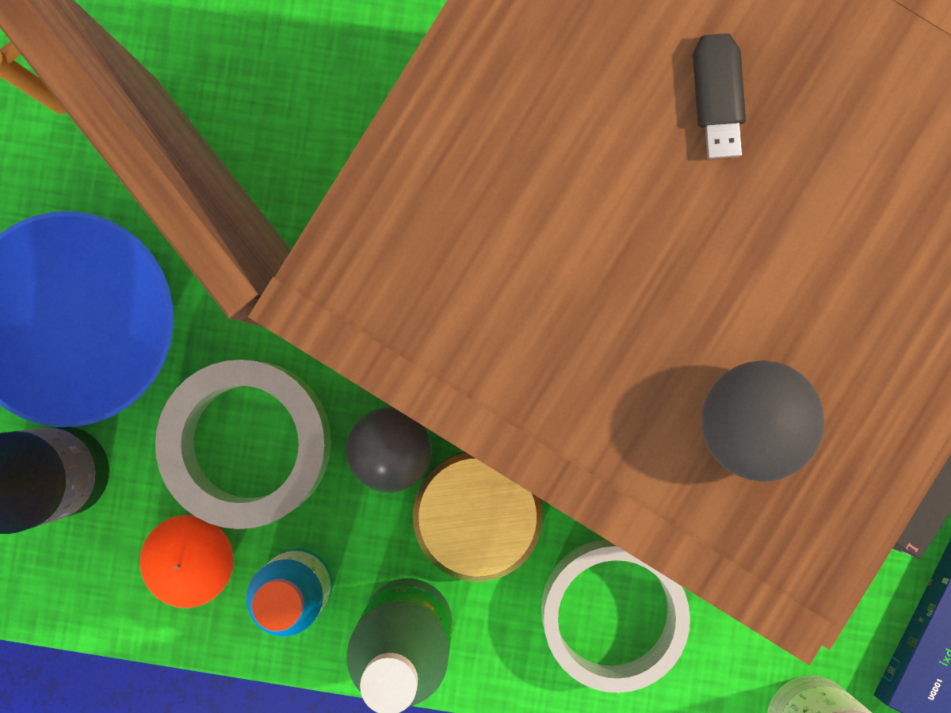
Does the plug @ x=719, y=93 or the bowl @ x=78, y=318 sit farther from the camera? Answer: The bowl is farther.
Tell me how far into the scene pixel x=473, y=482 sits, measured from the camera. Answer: 106.2 centimeters or so.
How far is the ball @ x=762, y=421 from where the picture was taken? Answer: The depth is 55.5 centimeters.
